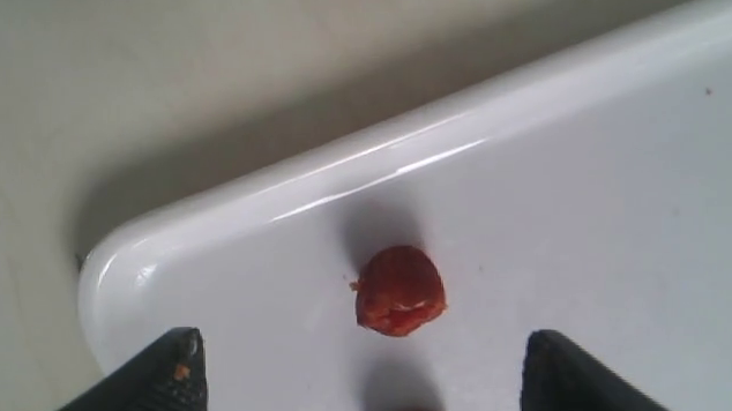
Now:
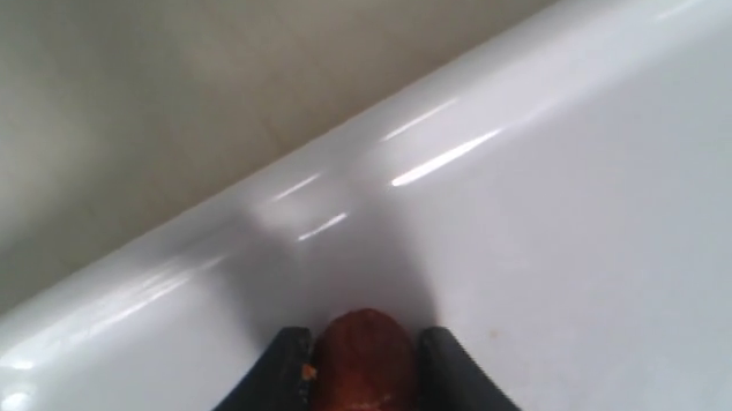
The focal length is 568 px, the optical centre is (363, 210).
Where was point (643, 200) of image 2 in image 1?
[587, 193]
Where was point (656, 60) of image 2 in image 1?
[609, 104]
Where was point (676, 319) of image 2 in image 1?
[596, 271]
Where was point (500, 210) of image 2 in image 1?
[496, 189]
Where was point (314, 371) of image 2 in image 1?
[364, 282]
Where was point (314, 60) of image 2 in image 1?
[387, 73]
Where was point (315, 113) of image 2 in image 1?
[383, 109]
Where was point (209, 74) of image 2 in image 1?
[313, 73]
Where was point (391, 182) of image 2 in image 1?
[428, 163]
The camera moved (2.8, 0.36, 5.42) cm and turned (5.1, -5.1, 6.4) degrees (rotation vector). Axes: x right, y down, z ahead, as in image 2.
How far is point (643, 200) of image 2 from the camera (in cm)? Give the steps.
In image 1: (587, 193)
Lens distortion: small
With the camera's turn undone = (587, 193) rotated by (-5.1, 5.1, -6.4) degrees = (647, 215)
Shift in y = 215 - 200 = 15 px
Pixels from centre = 215 - 210 = 5 px
Depth = (focal length * move down - pixels from centre * move ahead) / shift = (568 * 0.36 - 5 * 5.42) / 15 = (204.48 - 27.1) / 15 = 177.38 / 15 = 11.8 cm
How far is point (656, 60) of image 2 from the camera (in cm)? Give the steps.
In image 1: (609, 104)
Lens distortion: small
With the camera's turn undone = (609, 104) rotated by (-5.1, 5.1, -6.4) degrees = (656, 122)
Shift in y = 122 - 60 = 62 px
Pixels from centre = 122 - 210 = -88 px
Depth = (focal length * move down - pixels from centre * move ahead) / shift = (568 * 0.36 - (-88) * 5.42) / 62 = (204.48 - (-476.96)) / 62 = 681.44 / 62 = 11.0 cm
